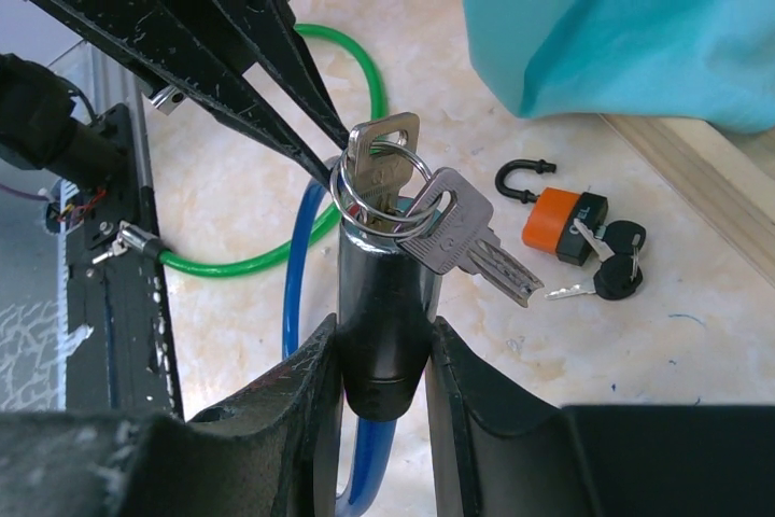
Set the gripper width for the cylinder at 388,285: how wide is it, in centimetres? 2 cm
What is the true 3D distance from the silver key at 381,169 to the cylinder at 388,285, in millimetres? 25 mm
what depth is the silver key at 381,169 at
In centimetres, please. 10 cm
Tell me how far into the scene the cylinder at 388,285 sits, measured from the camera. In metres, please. 0.10 m
